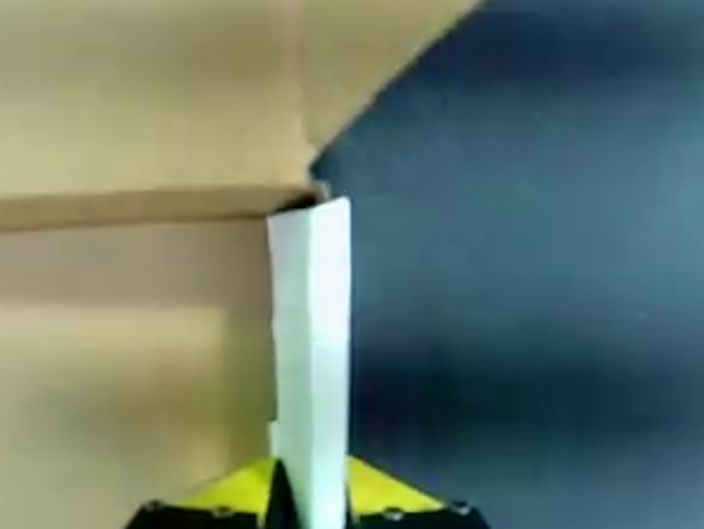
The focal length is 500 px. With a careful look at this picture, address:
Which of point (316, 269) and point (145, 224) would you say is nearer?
point (316, 269)

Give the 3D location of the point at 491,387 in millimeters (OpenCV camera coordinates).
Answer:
(34, 29, 113)

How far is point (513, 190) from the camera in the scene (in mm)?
109

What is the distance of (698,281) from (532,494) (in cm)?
7.5

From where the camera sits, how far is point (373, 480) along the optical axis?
8.8 centimetres

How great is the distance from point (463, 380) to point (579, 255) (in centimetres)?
4.1

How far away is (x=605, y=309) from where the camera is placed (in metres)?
0.114

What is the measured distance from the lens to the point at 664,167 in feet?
0.369

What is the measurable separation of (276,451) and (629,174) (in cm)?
10.9

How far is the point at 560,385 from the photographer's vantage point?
115 mm

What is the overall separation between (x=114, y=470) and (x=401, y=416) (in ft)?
0.235

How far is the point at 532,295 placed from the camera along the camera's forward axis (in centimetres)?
11.2

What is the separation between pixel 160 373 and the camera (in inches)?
4.11

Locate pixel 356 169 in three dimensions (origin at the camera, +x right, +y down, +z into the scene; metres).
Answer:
(0.001, -0.020, 0.106)

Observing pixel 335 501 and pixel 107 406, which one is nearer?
pixel 335 501

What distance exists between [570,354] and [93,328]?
114 millimetres

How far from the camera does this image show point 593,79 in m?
0.108

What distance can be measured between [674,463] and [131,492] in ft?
0.516

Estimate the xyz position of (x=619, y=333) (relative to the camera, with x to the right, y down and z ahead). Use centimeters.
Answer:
(7.0, 1.8, 11.5)

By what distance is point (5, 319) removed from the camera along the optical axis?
0.098 meters

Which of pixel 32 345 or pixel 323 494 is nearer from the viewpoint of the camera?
pixel 323 494
